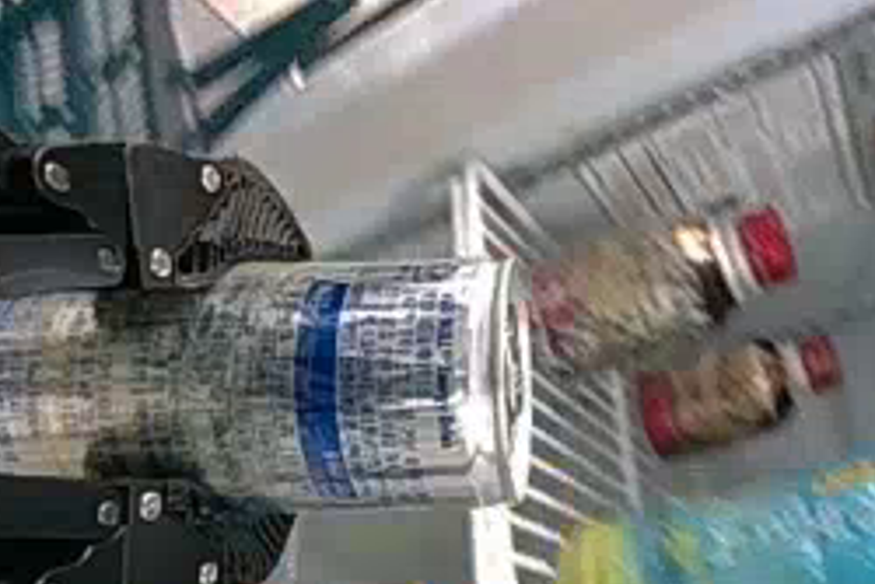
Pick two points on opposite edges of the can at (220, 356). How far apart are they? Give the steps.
True size ≈ 4.2 cm
Endpoints: (220, 281), (220, 491)
Size in the image = 491 - 281 = 210 px
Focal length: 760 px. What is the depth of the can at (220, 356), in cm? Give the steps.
Depth = focal length * true size / size in the image = 760 * 4.2 / 210 = 15.2 cm
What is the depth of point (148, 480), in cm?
13.6
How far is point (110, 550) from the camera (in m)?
0.13
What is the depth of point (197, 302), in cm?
15.2
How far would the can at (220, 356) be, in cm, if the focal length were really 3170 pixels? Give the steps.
Depth = focal length * true size / size in the image = 3170 * 4.2 / 210 = 63.4 cm
